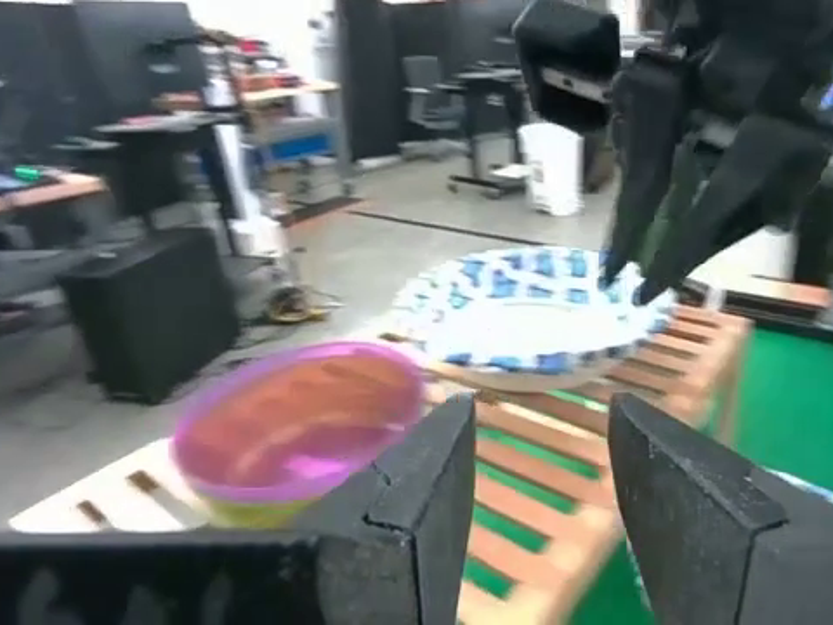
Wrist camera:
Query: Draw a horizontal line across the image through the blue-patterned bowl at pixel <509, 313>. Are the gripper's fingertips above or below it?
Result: below
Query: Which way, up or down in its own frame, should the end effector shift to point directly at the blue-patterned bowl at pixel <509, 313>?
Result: down
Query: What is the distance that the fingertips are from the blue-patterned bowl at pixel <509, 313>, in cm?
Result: 31.4 centimeters
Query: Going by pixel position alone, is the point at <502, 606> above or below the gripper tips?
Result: below
